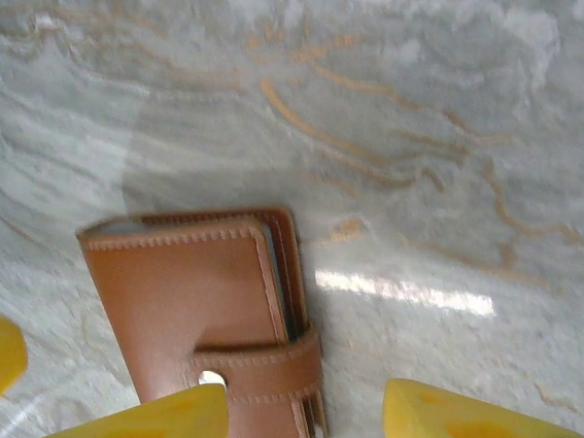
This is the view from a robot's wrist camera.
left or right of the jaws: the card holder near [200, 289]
Left
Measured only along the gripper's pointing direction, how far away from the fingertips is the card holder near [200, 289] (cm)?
3.9 centimetres
